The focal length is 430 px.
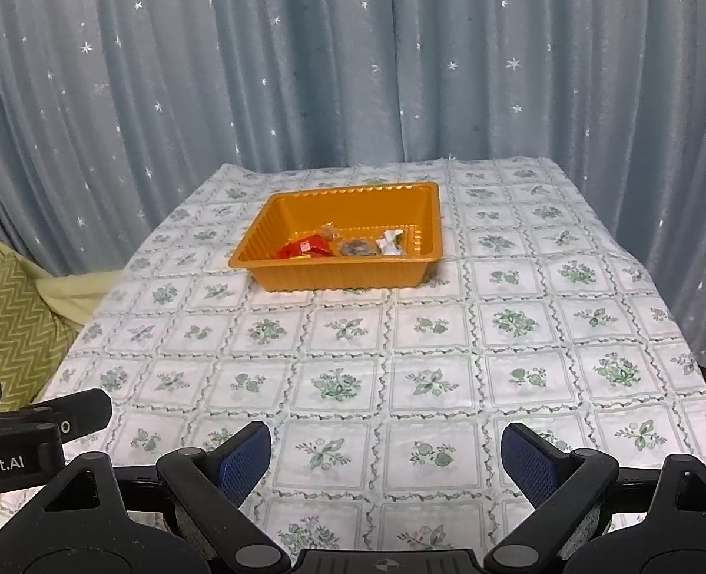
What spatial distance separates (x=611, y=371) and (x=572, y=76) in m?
0.745

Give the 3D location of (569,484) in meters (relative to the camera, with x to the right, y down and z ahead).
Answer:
(0.041, 0.037, 0.070)

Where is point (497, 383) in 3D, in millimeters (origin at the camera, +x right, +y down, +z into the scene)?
(146, 97, 422)

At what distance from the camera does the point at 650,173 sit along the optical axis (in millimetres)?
876

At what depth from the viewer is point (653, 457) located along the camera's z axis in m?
0.309

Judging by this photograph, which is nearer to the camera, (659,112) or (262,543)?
(262,543)

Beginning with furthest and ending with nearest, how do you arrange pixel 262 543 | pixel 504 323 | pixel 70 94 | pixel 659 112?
pixel 70 94, pixel 659 112, pixel 504 323, pixel 262 543

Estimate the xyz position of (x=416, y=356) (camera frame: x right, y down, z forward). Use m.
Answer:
(0.069, 0.075, 0.474)

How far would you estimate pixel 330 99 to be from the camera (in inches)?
37.96

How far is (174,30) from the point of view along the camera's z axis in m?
0.825

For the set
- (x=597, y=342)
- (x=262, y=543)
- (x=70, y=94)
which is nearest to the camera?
(x=262, y=543)

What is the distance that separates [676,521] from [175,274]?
2.398ft

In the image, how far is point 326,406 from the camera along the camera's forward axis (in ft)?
1.425

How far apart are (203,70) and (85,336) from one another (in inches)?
25.35

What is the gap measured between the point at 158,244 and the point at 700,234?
1423 millimetres

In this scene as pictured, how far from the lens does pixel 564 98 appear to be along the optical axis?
2.781 feet

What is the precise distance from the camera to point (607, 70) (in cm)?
80.5

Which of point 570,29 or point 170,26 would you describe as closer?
point 570,29

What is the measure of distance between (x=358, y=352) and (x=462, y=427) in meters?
0.153

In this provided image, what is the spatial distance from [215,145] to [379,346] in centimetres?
75.3

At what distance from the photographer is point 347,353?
49.3 centimetres

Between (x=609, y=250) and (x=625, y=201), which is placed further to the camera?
(x=625, y=201)

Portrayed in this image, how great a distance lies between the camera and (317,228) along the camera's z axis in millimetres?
720
